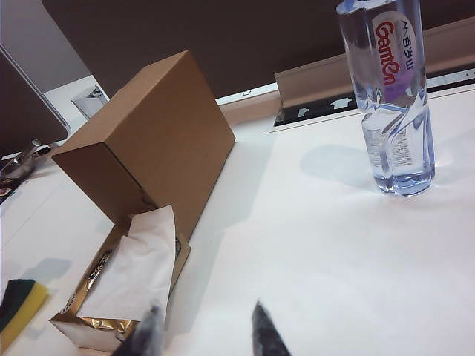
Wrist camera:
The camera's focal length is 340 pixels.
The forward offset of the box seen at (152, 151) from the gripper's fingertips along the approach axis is 11.7 inches.
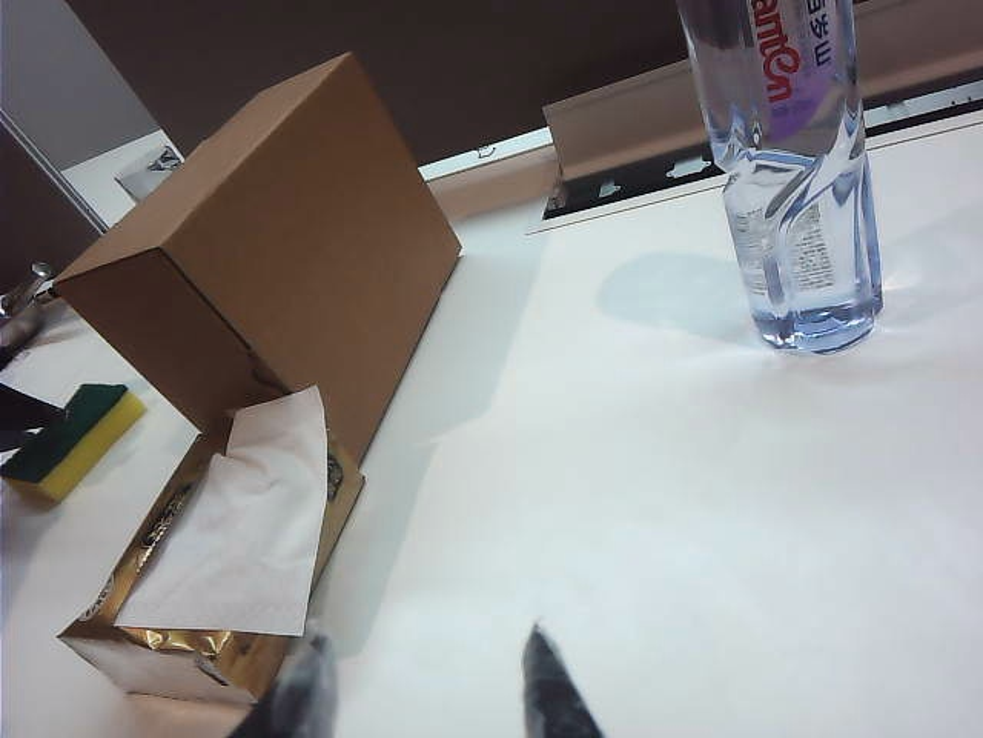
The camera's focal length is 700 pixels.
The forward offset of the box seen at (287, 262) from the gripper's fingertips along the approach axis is 12.0 inches.
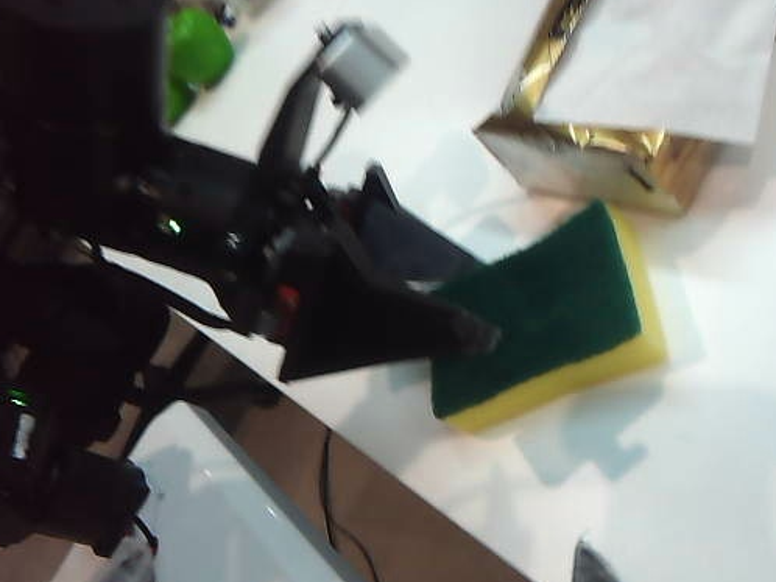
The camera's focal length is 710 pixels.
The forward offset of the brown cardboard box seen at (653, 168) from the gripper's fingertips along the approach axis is 8.0 inches.
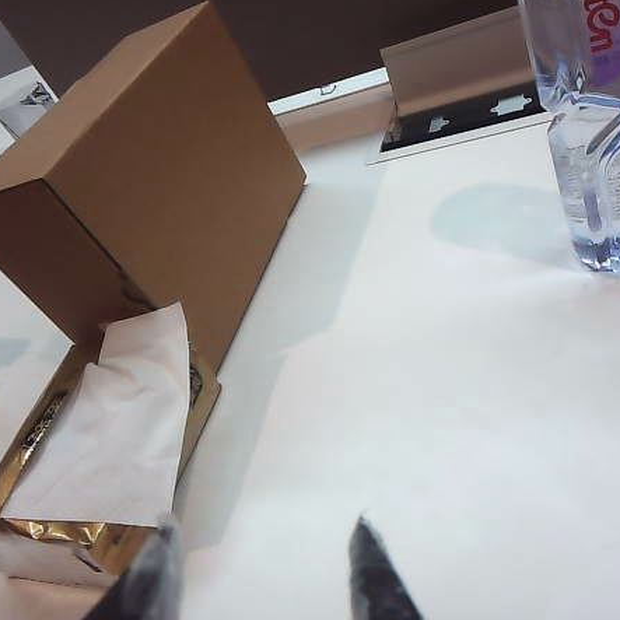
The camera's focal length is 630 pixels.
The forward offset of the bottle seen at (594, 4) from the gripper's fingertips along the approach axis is 8.8 inches.
